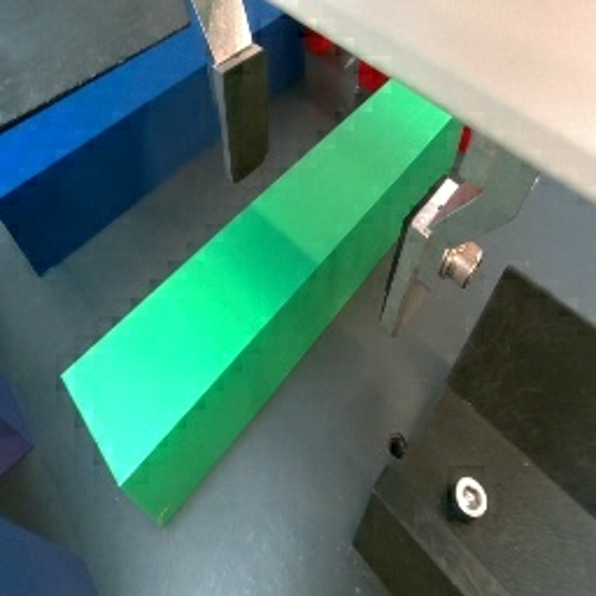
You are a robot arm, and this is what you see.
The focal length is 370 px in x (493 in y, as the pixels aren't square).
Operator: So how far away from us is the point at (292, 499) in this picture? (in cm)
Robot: The range from the camera to the point at (292, 499) is 12.9cm.
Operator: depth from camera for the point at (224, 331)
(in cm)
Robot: The point at (224, 331) has a depth from the camera of 11.9cm.
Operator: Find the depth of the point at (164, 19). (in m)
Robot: In camera coordinates, the point at (164, 19) has a depth of 0.281m.
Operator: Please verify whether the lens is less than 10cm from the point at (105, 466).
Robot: No
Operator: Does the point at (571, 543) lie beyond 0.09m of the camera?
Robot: Yes
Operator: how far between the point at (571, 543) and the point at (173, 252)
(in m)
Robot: In the real scene, the point at (571, 543) and the point at (173, 252) are separated by 0.182m, point to point.
